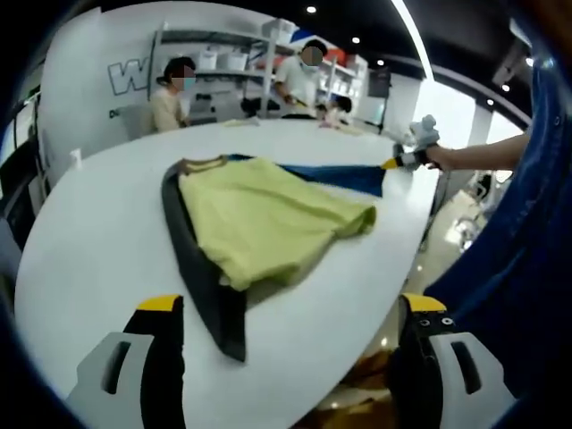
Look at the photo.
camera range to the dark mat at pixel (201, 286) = 7.0 inches
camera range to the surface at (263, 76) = 80.5 inches
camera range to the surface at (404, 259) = 10.9 inches
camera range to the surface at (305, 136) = 36.6 inches
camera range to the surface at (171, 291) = 7.1 inches
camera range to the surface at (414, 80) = 136.7 inches
